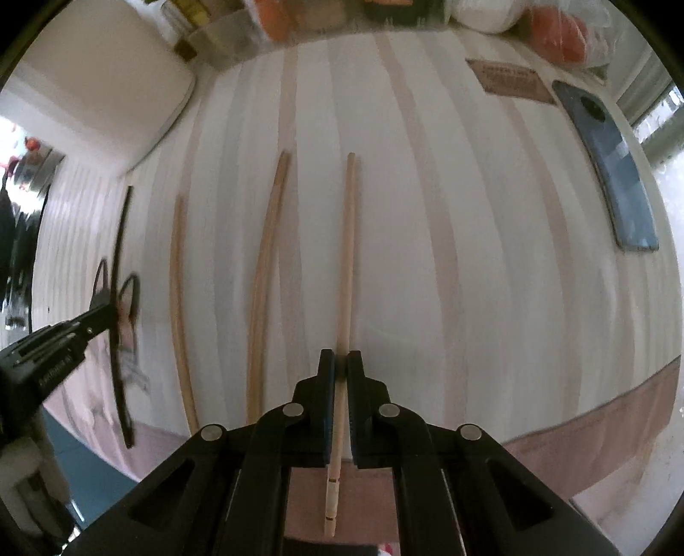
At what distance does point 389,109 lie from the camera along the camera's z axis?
0.476 feet

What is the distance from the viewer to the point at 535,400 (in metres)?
0.112

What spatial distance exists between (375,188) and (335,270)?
0.171 feet

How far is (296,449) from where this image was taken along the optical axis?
0.063 metres

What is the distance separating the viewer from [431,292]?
0.130 meters

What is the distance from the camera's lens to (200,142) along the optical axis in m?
0.169

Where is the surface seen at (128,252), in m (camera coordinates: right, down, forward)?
(-0.186, -0.033, 0.172)

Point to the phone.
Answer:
(615, 171)

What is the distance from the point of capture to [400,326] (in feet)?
0.431

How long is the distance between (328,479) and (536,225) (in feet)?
0.624

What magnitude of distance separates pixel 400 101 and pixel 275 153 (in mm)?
94

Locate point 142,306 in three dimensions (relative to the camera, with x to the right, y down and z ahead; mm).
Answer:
(-157, 12, 163)

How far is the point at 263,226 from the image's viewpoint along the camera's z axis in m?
0.150

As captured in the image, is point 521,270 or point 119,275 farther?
point 119,275

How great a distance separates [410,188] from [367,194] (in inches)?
0.96

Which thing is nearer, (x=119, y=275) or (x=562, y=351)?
(x=562, y=351)

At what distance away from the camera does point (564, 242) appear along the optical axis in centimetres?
11.7

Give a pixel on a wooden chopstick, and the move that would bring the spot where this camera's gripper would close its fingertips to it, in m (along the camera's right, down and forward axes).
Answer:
(347, 256), offset (0.001, -0.055, 0.010)
